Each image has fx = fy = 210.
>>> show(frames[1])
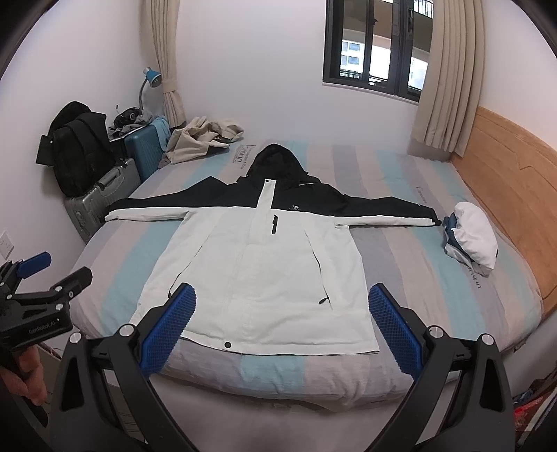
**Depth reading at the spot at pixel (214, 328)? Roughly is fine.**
436mm

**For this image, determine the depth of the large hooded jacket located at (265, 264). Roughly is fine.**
590mm

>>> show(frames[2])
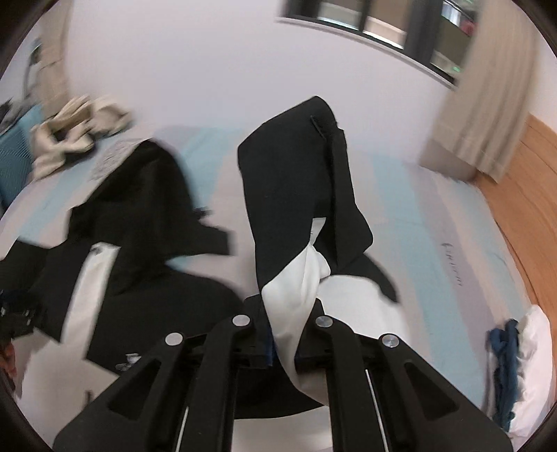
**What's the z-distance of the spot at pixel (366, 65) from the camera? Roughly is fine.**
496mm

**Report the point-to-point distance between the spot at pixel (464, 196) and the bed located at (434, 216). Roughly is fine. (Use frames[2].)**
310mm

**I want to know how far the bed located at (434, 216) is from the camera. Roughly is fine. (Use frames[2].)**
521mm

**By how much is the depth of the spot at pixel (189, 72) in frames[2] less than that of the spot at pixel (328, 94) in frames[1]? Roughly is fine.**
579mm

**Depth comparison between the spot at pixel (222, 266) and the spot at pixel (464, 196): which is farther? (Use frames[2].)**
The spot at pixel (464, 196)

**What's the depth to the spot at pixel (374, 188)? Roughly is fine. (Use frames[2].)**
544mm

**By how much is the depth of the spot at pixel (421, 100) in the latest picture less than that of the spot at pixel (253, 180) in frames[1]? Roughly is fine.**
391mm

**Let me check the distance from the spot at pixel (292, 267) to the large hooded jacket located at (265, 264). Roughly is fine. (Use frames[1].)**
77mm

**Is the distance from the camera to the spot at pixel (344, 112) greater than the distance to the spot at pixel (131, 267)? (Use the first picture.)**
Yes

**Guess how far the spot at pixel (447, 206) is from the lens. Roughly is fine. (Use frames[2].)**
563mm

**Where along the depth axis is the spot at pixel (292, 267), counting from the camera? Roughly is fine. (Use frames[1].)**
586mm

